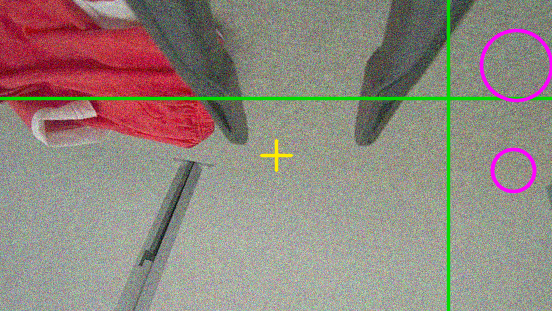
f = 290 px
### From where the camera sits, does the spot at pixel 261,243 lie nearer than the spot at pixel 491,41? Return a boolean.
false

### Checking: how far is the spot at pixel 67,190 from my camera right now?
74.8cm

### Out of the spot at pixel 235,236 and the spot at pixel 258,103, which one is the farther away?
the spot at pixel 235,236

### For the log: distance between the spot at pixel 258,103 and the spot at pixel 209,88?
22.5cm

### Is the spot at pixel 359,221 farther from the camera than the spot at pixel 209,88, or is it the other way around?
the spot at pixel 359,221

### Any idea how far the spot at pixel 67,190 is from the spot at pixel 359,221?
74.9cm

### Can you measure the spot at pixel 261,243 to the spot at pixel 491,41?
59.8cm

